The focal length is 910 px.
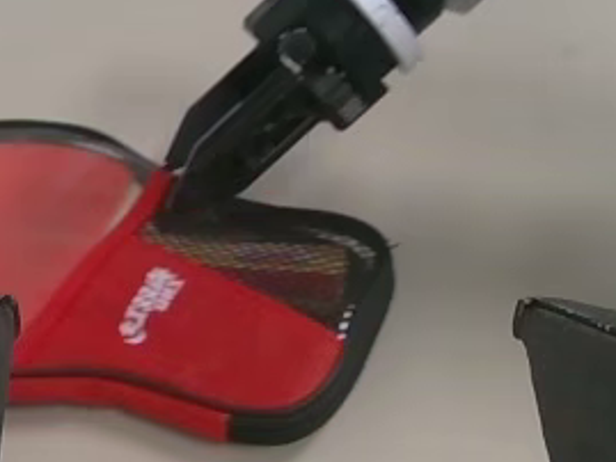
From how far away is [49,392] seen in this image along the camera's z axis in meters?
0.33

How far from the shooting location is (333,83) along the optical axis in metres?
0.36

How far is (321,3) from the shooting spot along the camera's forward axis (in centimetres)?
34.9

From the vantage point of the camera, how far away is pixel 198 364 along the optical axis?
1.093ft

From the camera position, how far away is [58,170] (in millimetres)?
449

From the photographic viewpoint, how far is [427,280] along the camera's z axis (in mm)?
385

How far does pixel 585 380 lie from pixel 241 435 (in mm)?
233

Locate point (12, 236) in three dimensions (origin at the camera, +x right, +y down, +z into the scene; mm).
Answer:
(-138, 3, 408)

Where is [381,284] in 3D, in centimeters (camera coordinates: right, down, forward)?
(2.9, 2.2, 36.9)

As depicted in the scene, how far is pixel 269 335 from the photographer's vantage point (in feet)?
1.13

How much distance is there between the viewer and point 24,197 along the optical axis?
1.424ft

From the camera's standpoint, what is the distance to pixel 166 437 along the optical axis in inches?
12.72

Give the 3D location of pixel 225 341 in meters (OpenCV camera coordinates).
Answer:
(-0.032, 0.043, 0.342)
